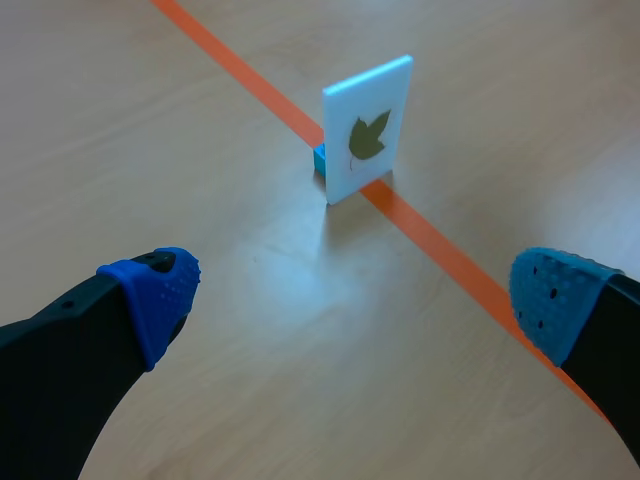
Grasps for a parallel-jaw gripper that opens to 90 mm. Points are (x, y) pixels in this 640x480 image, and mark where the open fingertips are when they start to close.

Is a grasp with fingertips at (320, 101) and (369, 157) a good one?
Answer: Yes

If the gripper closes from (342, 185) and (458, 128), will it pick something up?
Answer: No

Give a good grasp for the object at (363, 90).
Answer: [[308, 146], [417, 91]]

